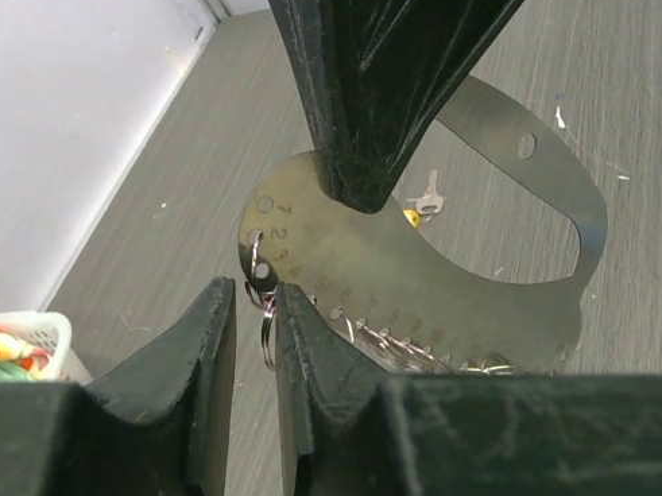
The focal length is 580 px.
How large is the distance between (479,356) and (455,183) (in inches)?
15.08

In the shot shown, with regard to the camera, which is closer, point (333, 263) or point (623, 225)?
point (333, 263)

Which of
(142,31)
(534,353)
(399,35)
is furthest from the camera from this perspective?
(142,31)

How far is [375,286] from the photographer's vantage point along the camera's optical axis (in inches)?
6.52

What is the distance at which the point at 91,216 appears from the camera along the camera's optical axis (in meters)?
0.778

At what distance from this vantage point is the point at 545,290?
20.4cm

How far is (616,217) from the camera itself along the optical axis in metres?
0.476

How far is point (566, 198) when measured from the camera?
19.7 cm

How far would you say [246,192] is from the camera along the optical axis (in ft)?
2.202

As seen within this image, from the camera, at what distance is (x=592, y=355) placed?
425 millimetres

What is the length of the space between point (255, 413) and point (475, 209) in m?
0.262

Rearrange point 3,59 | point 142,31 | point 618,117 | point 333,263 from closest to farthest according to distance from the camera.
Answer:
1. point 333,263
2. point 618,117
3. point 3,59
4. point 142,31

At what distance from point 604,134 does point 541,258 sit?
134 mm

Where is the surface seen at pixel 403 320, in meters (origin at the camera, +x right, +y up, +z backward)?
(0.020, -0.021, -0.173)

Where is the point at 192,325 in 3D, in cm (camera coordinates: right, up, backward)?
(-2.6, -1.4, -10.7)

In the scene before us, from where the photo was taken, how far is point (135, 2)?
0.831 m

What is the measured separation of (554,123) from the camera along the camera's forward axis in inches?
21.75

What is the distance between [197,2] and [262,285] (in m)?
0.923

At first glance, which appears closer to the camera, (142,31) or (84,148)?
(84,148)

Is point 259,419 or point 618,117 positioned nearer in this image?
point 259,419

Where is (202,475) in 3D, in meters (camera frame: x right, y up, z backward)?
(-0.017, -0.030, -0.077)

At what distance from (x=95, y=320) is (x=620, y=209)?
0.538m

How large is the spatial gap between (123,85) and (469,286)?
77.0cm
